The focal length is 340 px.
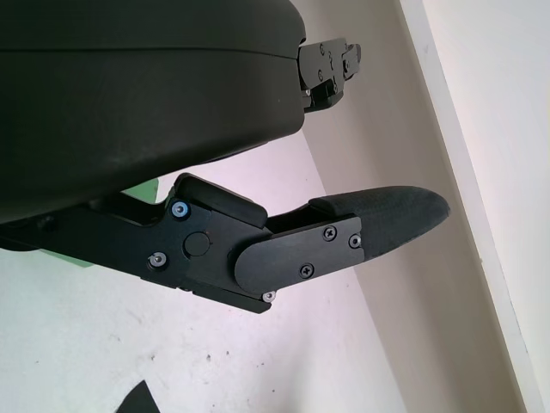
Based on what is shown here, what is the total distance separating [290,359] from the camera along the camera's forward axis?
0.343 meters

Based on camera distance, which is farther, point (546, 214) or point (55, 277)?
point (546, 214)

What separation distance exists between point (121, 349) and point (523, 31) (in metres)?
0.561

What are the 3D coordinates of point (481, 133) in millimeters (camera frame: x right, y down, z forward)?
(294, -99, 474)

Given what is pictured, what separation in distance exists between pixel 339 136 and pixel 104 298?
1.464ft

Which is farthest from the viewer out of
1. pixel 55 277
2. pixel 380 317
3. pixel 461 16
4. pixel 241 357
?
pixel 380 317

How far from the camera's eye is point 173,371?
21.8 cm

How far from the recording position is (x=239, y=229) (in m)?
0.081

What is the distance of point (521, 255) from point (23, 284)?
0.612m

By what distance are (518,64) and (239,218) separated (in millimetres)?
523

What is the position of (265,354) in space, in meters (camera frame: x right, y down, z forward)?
(-0.008, 0.140, 0.311)

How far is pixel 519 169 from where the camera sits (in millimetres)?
477

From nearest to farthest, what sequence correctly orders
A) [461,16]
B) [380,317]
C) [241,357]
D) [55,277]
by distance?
[55,277], [241,357], [461,16], [380,317]

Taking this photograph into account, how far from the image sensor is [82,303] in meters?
0.177

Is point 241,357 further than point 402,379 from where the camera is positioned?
No

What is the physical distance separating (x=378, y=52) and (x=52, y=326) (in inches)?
19.90

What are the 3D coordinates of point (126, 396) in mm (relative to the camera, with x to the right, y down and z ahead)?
(-82, 108, 186)

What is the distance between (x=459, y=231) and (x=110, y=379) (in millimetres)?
518

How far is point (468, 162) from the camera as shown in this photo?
0.474m

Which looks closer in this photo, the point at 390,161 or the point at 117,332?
the point at 117,332

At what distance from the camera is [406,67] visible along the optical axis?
486 millimetres

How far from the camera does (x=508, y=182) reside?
0.486 metres

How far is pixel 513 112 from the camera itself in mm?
457
